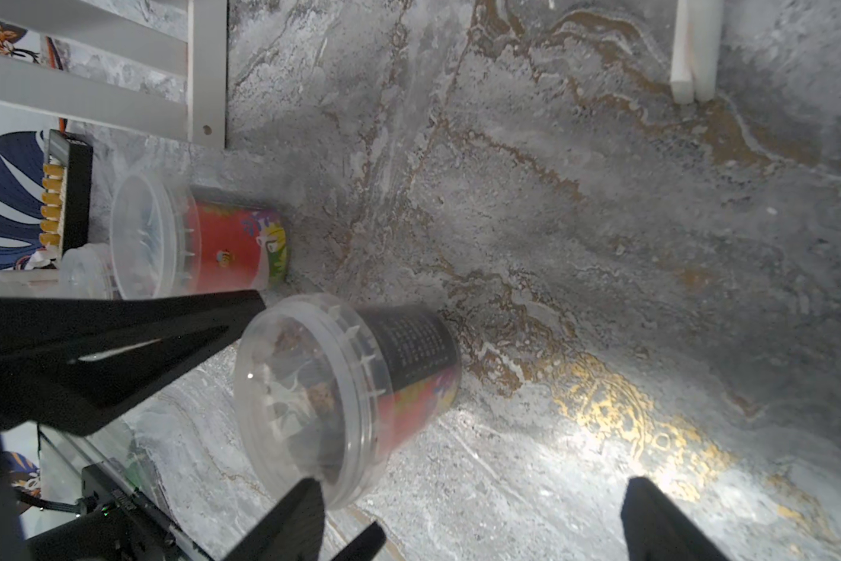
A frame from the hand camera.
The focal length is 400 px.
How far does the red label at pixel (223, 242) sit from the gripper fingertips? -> 180 mm.
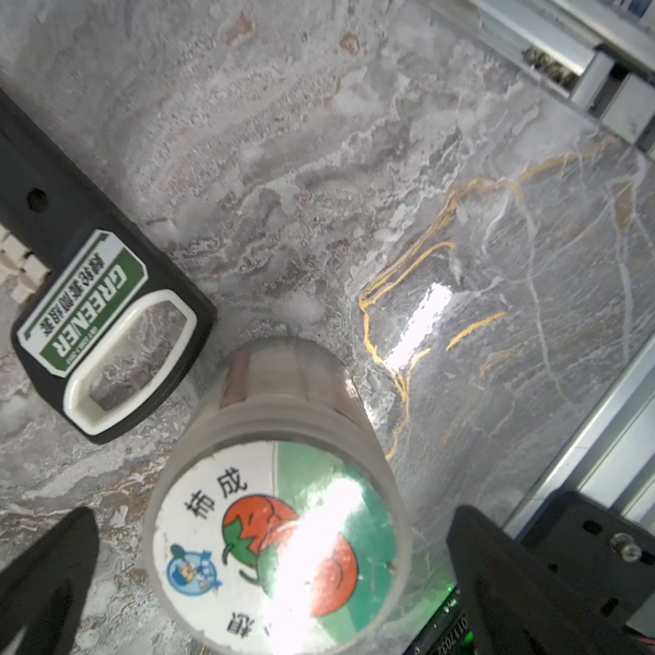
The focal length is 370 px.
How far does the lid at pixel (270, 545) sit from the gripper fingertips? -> 24 mm.
